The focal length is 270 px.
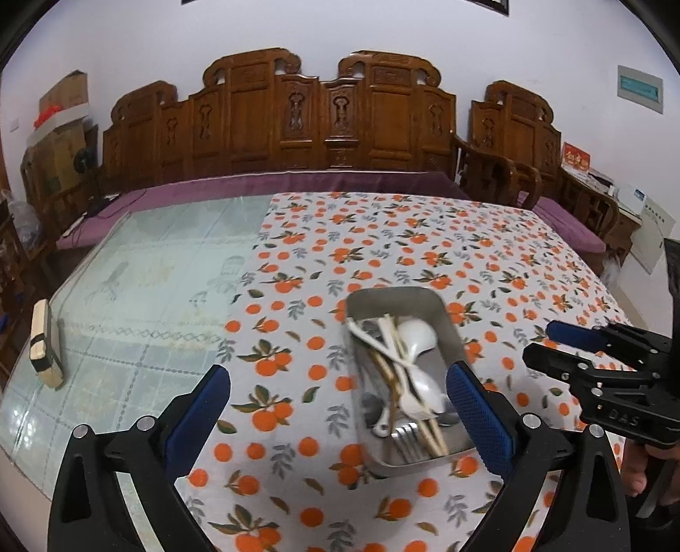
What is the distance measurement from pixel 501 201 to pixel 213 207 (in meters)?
0.943

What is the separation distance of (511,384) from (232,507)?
34.7 cm

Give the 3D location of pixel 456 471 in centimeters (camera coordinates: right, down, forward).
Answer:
(11.7, 19.3, 19.8)

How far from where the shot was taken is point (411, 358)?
293mm

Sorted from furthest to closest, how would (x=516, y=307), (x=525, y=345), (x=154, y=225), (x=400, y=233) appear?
(x=154, y=225) → (x=400, y=233) → (x=516, y=307) → (x=525, y=345)

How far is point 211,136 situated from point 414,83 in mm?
1075

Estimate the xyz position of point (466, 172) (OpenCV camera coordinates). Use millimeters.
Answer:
(586, -487, 1096)

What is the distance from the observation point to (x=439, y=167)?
126.3 cm

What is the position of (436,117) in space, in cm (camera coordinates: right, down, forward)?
(49.5, -82.6, 115.5)

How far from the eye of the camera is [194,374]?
0.936 ft

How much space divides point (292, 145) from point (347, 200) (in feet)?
2.466

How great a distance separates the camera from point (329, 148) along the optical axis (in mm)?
1225

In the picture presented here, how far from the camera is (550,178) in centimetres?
123.4

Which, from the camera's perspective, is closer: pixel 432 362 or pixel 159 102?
pixel 432 362

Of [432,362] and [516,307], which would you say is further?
[516,307]

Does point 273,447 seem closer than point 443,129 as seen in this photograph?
Yes

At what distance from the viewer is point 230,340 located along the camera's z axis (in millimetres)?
324

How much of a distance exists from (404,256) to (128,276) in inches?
21.88

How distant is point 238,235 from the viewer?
0.536m

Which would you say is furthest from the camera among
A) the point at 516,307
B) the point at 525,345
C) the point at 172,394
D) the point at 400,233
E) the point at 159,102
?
the point at 159,102

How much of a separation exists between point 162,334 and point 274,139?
1.160 m

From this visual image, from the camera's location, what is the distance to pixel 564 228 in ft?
2.875

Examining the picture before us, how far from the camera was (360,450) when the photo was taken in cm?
22.3
